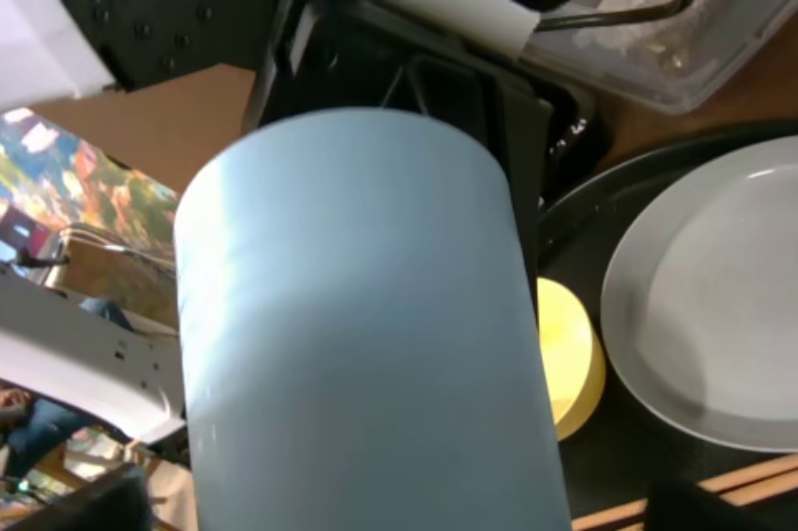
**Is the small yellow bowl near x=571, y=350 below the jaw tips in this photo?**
No.

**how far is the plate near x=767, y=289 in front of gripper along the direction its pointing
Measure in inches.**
Along where the gripper points, the separation between its tips and the plate near x=767, y=289 is 8.5in.

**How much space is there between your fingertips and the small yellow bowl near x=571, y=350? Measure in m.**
The distance from the fingertips to the small yellow bowl near x=571, y=350 is 0.273m.

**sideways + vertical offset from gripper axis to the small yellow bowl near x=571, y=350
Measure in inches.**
The in-plane displacement from the gripper axis to the small yellow bowl near x=571, y=350 amounts to 4.4in to the right and 4.0in down.

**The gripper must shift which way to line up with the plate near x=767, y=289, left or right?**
To line up with the plate near x=767, y=289, the gripper must shift right.

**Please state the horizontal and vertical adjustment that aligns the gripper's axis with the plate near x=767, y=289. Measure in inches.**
Aligning the claw with the plate near x=767, y=289 in the gripper's own frame takes 8.5in to the right and 2.1in down.

